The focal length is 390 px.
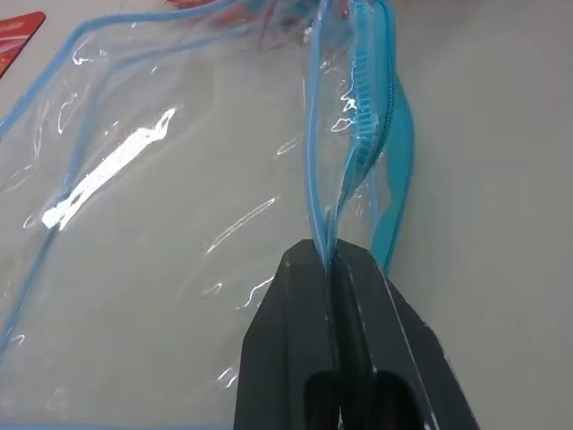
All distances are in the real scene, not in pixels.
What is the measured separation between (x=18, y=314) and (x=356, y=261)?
184 millimetres

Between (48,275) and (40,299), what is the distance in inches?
0.49

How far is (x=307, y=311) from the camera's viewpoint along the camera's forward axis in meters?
0.06

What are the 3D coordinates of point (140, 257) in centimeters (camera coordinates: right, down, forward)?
(-6.8, 2.0, 18.0)

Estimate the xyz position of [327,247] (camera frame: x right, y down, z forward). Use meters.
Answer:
(0.009, 0.007, 0.086)

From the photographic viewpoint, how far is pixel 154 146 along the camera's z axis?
0.678ft

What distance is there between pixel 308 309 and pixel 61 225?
0.19m

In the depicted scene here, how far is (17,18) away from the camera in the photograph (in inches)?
17.35

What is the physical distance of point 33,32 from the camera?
40.5cm

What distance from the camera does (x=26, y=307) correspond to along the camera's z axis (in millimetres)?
185

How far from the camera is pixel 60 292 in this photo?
0.604ft

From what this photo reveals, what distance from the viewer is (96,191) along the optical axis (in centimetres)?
20.8

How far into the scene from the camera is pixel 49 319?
17.7 centimetres

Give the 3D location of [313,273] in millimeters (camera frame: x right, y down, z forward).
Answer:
(5, 11, 74)

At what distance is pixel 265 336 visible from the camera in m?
0.06
